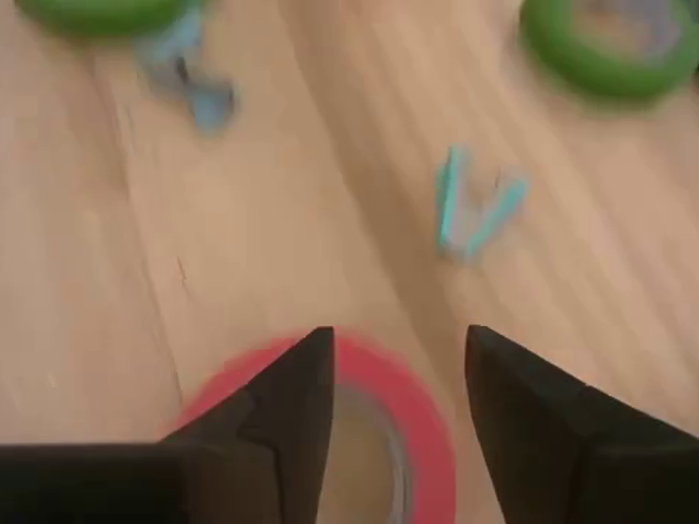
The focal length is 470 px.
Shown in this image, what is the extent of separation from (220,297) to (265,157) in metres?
0.082

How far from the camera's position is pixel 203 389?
0.217 m

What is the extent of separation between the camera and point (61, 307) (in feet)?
0.728

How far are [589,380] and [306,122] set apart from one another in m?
0.209

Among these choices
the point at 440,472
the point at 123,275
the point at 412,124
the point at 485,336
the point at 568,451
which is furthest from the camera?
the point at 412,124

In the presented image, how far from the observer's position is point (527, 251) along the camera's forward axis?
0.265m

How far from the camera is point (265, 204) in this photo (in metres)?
0.253

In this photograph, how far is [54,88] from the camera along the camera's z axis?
260mm

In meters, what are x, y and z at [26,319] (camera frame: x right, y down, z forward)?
(-0.148, 0.026, 0.218)

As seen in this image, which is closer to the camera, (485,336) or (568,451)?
(568,451)

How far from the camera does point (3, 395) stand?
207mm

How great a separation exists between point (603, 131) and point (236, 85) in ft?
0.761

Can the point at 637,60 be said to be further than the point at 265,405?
Yes

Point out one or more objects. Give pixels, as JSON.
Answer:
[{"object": "red-pink tape roll", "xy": [393, 438]}]

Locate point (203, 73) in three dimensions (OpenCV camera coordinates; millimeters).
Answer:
(-84, -108, 273)

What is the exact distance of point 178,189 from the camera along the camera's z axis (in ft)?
0.817

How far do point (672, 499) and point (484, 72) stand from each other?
0.302m

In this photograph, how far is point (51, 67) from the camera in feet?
0.864
